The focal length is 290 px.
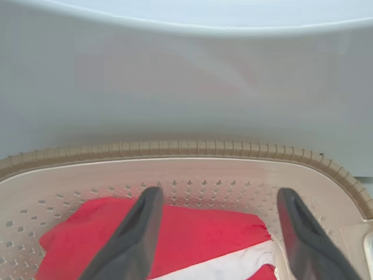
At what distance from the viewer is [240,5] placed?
0.12 m

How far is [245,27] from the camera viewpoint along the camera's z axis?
5.02 inches

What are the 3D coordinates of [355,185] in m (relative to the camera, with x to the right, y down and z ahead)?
(0.108, 0.030, 0.170)

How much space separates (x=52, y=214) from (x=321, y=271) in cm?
21.6

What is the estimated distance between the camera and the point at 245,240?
0.21 metres

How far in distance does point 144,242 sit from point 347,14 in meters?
0.12

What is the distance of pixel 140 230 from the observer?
82mm

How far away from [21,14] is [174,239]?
0.15 m

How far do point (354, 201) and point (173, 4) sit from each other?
155 mm

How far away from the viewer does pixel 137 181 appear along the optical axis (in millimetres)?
213

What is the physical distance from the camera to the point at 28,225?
0.730 ft

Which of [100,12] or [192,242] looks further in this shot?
[192,242]

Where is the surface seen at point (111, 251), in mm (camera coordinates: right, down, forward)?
(-19, 29, 76)

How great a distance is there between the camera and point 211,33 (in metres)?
0.13

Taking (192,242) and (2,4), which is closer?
(2,4)

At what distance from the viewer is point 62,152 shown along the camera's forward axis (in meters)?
0.18
